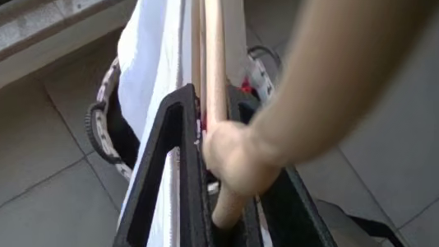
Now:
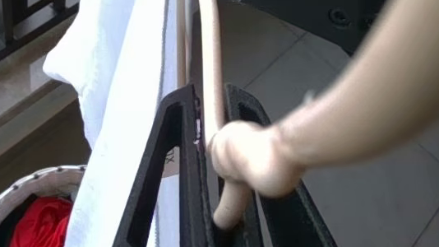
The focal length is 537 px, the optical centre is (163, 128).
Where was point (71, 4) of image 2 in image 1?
out of view
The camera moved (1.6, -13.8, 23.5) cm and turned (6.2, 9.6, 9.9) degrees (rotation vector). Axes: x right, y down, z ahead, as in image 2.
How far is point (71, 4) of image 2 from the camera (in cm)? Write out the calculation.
Match in image 1: out of view, so can't triangulate
Estimated depth ≈ 91.5 cm
